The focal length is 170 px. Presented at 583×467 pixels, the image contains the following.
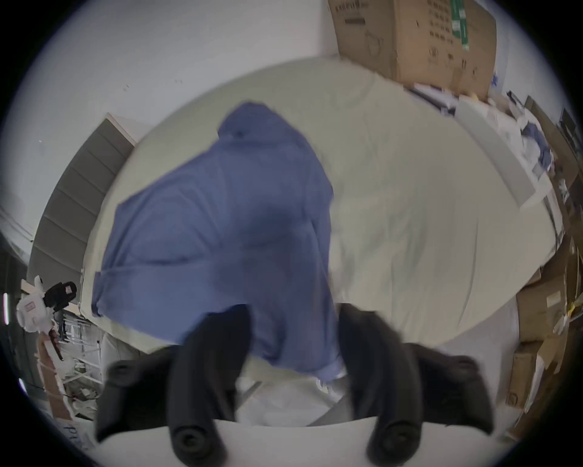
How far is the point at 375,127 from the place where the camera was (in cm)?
25.4

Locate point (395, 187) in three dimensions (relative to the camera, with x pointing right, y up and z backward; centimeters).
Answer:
(14.1, 6.3, -20.2)

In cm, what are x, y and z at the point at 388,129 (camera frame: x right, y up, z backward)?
(17.7, 19.1, -24.6)

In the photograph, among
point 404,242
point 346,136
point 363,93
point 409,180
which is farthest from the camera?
point 363,93

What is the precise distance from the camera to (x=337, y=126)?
0.274 metres

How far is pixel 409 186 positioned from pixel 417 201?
2.6 cm

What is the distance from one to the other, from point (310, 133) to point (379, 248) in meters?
0.230

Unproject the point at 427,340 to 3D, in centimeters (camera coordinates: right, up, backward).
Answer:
(14.8, -11.6, -12.6)

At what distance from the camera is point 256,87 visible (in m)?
0.477

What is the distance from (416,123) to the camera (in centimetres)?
24.1

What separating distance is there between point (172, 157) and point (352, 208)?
0.506 metres

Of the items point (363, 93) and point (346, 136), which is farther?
point (363, 93)

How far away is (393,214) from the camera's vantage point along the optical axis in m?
0.190

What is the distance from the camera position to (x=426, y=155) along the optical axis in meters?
0.209

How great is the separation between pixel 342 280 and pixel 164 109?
1.336 metres

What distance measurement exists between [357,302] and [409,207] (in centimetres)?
13.7

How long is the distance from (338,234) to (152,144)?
90.2 cm

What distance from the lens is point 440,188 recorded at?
0.606ft

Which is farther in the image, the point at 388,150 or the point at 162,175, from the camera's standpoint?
the point at 162,175

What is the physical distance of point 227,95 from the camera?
1.735 ft

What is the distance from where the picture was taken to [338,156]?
0.798 feet

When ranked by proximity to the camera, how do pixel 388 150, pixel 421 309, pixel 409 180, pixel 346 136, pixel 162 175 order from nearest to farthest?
pixel 421 309, pixel 409 180, pixel 388 150, pixel 346 136, pixel 162 175

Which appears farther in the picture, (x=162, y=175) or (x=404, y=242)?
(x=162, y=175)
